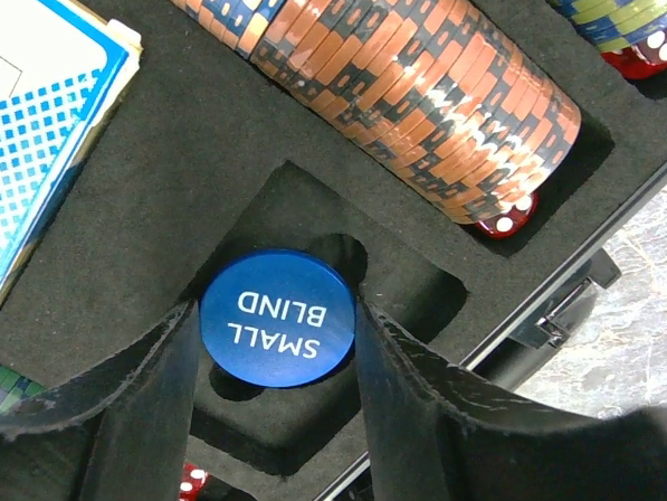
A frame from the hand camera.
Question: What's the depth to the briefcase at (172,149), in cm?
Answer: 11.7 cm.

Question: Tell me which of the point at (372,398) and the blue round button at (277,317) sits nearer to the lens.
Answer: The point at (372,398).

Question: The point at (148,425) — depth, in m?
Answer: 0.078 m.

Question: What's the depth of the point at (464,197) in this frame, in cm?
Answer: 11.8 cm.

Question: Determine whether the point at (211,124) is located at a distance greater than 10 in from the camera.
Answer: No.

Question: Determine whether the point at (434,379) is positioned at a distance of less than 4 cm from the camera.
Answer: No.

